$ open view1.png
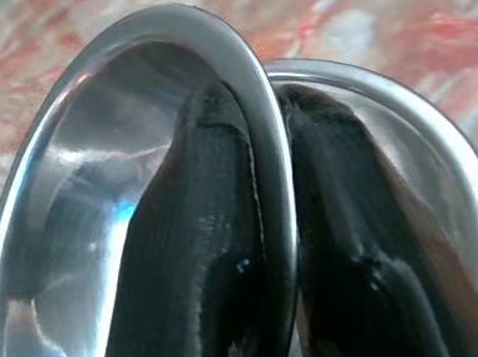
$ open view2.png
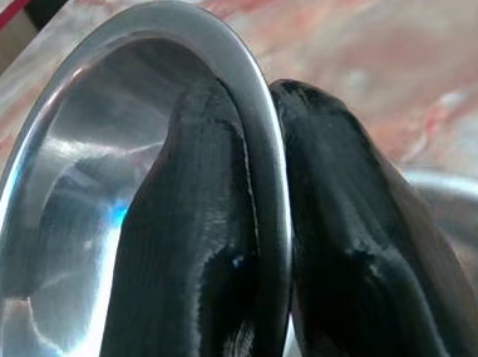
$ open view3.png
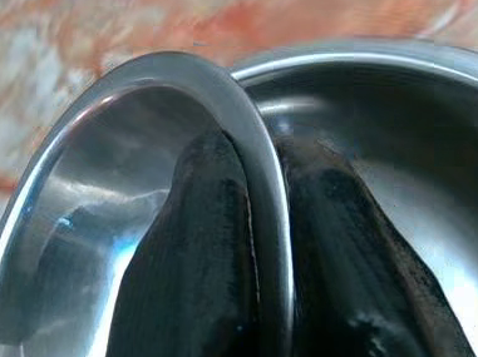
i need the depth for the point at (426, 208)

0.149 m.

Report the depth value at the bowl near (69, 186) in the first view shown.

0.166 m.

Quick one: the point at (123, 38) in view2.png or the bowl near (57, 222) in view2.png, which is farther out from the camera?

The bowl near (57, 222) in view2.png.

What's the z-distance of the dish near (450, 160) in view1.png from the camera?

0.161 m.

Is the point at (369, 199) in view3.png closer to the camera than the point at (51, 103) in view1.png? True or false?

True.

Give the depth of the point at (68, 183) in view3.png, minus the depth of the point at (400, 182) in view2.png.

0.079 m.

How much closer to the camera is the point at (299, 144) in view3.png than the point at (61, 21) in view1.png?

0.368 m.

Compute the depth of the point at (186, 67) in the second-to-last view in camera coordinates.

0.116 m.

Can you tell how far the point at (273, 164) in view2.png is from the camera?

0.073 m.

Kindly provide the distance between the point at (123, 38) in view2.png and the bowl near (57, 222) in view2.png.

0.070 m.

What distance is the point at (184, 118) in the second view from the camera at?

0.078 m.

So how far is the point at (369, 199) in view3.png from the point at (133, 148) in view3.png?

0.084 m.

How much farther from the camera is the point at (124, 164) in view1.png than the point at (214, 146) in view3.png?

0.080 m.

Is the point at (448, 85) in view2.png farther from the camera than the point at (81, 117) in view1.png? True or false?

True.

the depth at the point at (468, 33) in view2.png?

0.336 m.

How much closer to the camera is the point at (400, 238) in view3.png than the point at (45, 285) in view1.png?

0.092 m.

